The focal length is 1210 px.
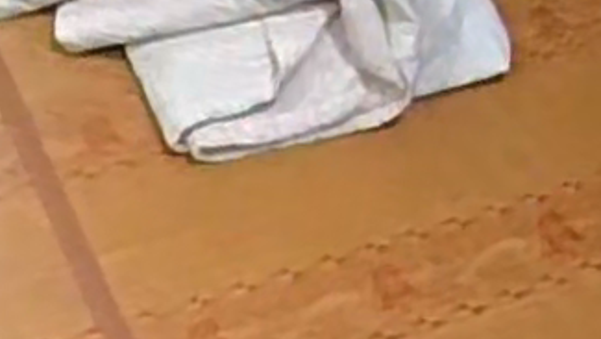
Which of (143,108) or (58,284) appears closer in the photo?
(58,284)

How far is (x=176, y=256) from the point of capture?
118.8 cm

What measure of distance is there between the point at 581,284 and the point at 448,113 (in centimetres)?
24.9

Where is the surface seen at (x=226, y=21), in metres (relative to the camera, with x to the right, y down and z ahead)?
(-0.080, -0.160, 1.298)

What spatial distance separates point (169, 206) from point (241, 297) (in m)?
0.134

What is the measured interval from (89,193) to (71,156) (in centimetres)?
5.2

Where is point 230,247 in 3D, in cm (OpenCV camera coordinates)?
(-7.0, 7.7, 120.2)

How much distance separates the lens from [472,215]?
1.268 m

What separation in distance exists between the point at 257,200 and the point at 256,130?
82 mm

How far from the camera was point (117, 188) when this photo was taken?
4.045 ft

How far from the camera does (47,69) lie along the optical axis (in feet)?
4.294

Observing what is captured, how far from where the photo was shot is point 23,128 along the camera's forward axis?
4.164 ft

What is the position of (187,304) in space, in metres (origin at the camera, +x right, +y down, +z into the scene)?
(-0.107, 0.128, 1.151)

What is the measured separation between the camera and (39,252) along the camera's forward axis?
3.847 ft

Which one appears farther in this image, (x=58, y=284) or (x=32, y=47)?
(x=32, y=47)

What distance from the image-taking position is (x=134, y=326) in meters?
1.136

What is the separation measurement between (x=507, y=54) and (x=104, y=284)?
1.763 ft

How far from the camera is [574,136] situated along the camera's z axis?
1.385 metres

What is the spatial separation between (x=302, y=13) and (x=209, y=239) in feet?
0.884

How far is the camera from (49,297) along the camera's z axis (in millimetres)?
1136
